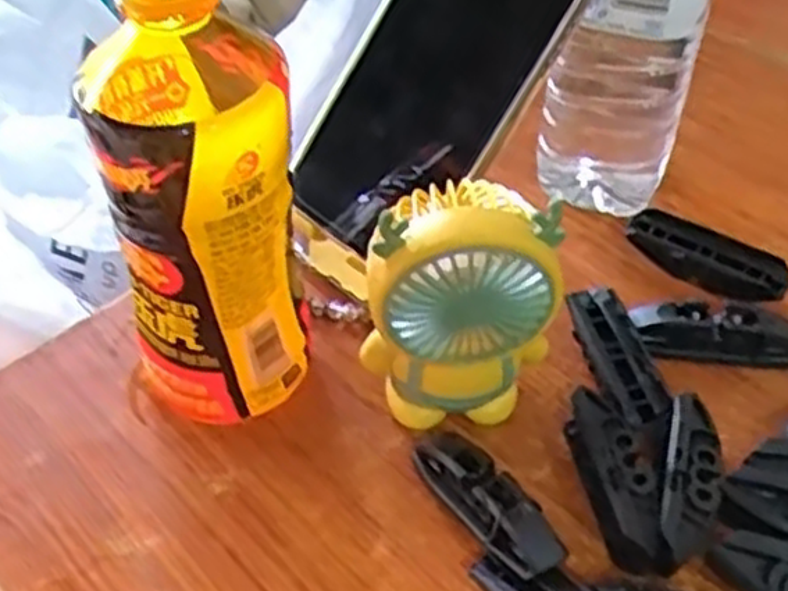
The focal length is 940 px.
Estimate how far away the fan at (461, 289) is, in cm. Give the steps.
Endpoints: (482, 178), (482, 424)
True size ≈ 9.2 cm
Size in pixels = 424 - 178 = 246 px
Distance from the camera = focal length * true size / size in pixels = 940 * 9.2 / 246 = 35.2 cm
